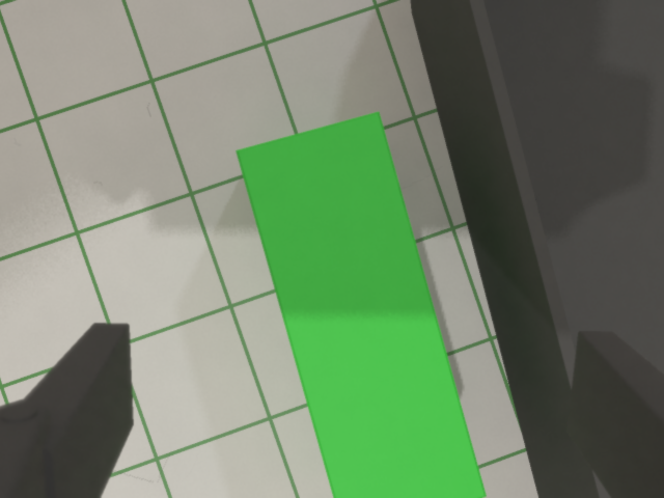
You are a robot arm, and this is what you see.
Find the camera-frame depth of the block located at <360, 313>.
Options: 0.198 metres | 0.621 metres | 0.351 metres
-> 0.198 metres
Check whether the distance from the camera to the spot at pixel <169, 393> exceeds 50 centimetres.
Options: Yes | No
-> No
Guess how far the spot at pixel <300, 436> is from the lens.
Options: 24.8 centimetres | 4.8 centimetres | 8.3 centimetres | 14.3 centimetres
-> 24.8 centimetres
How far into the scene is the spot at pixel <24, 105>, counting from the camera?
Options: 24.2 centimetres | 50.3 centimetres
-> 24.2 centimetres
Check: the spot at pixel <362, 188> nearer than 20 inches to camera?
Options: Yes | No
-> Yes
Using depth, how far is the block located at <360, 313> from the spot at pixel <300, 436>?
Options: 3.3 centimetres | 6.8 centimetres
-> 6.8 centimetres
